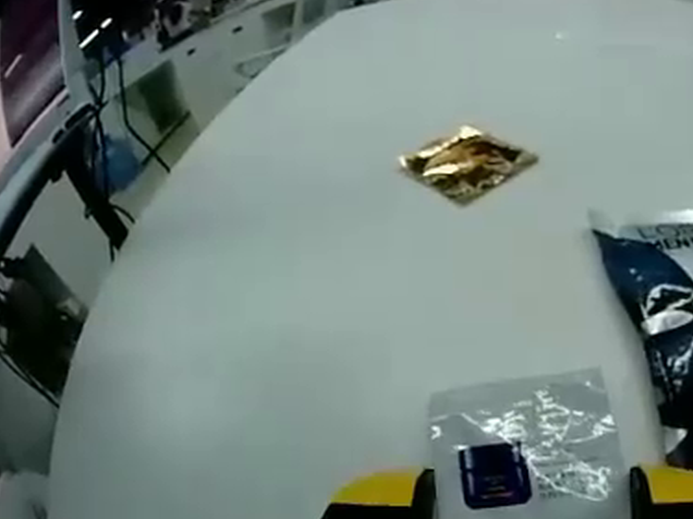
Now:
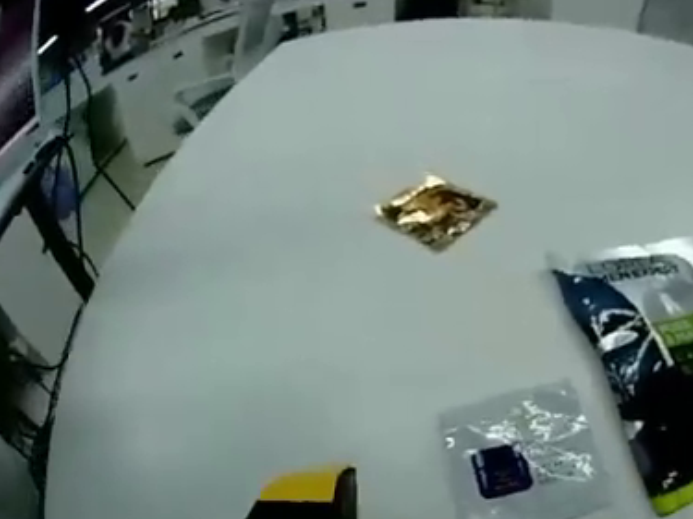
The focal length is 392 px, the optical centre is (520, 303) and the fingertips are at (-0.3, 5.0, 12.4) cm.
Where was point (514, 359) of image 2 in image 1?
[544, 334]
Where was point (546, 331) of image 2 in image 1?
[582, 304]
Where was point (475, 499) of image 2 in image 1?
[457, 508]
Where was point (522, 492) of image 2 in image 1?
[516, 505]
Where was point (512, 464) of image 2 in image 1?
[509, 469]
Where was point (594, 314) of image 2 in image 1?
[641, 288]
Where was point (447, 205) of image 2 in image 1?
[481, 157]
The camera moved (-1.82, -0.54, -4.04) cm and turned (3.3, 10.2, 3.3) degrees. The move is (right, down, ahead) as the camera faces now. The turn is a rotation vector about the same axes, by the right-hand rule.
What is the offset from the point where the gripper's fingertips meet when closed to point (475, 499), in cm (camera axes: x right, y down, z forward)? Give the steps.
Match in image 1: (457, 508)
Lens distortion: noticeable, but triangulation still works here
With the camera's turn undone = (457, 508) rotated by (-3.3, -10.2, -3.3) degrees = (393, 553)
Parallax in x = 393 - 475 = -82 px
Pixels from centre = 393 - 520 = -127 px
Depth = (focal length * move right - pixels from centre * move ahead) / parallax = (392 * (-1.82) - (-127) * (-4.04)) / (-82) = (-713.44 - 513.08) / (-82) = -1226.52 / (-82) = 15.0 cm
Right of the camera ≈ -1.9 cm
Down from the camera ≈ 8.3 cm
From the fingertips = (right, down, depth) - fingertips = (-1.9, 8.3, 15.0) - (-0.3, 5.0, 12.4) = (-1.6, 3.3, 2.6) cm
Would closing now pinch that exact spot? no
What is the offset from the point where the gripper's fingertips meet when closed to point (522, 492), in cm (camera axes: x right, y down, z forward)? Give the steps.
Match in image 1: (516, 505)
Lens distortion: noticeable, but triangulation still works here
With the camera's turn undone = (516, 505) rotated by (-3.3, -10.2, -3.3) degrees = (457, 540)
Parallax in x = 457 - 522 = -65 px
Pixels from centre = 457 - 520 = -63 px
Depth = (focal length * move right - pixels from centre * move ahead) / parallax = (392 * (-1.82) - (-63) * (-4.04)) / (-65) = (-713.44 - 254.52) / (-65) = -967.96 / (-65) = 14.9 cm
Right of the camera ≈ 0.1 cm
Down from the camera ≈ 7.8 cm
From the fingertips = (right, down, depth) - fingertips = (0.1, 7.8, 14.9) - (-0.3, 5.0, 12.4) = (0.4, 2.8, 2.5) cm
Would closing now pinch that exact spot? no
